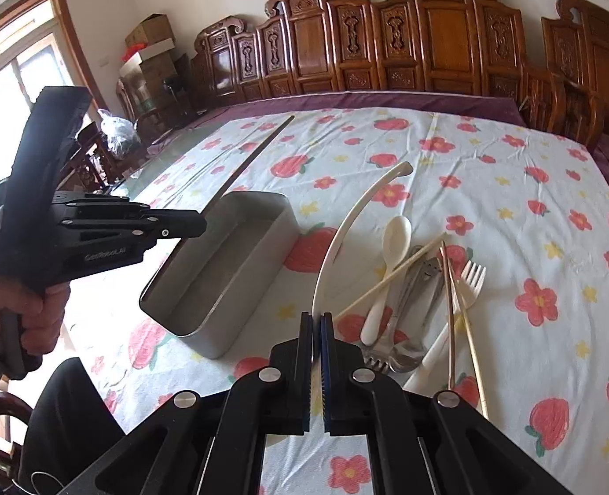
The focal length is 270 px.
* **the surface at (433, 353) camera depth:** 7.9 inches
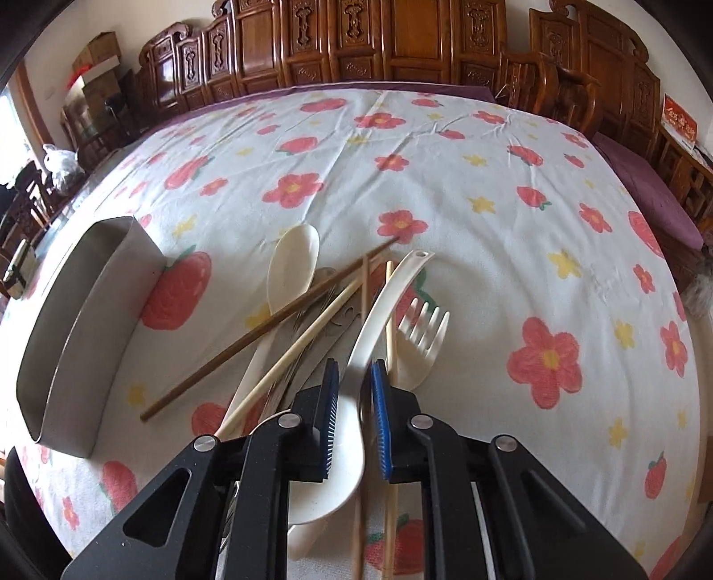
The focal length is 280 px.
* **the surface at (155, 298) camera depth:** 7.2 inches
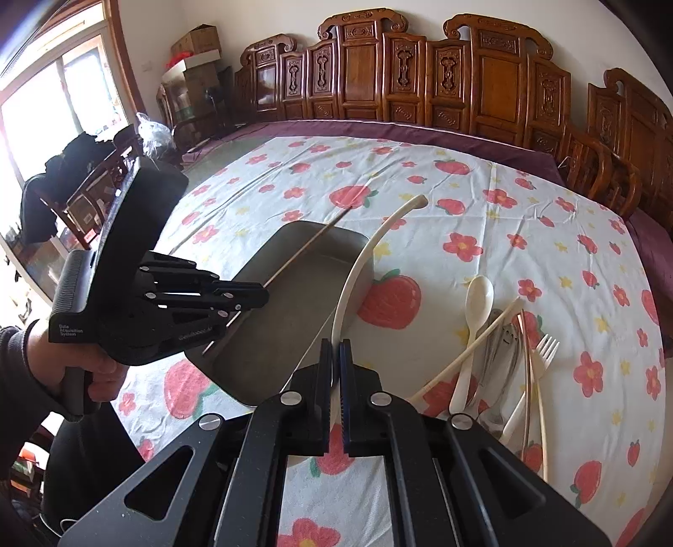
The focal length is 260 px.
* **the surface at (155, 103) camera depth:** 52.0 inches
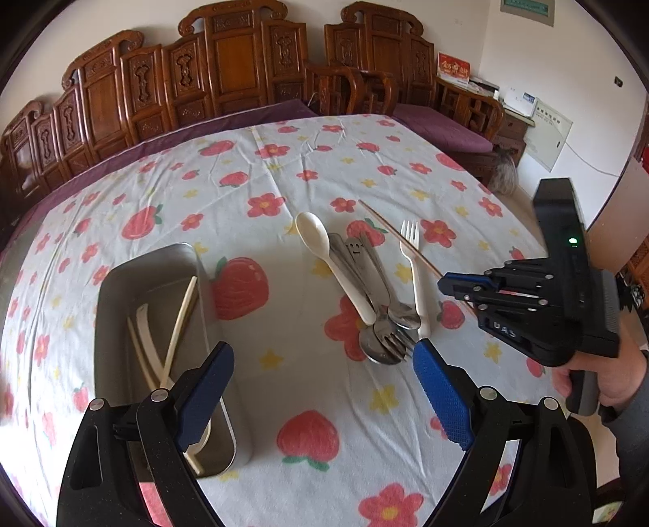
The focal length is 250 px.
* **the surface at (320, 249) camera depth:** 11.3 inches
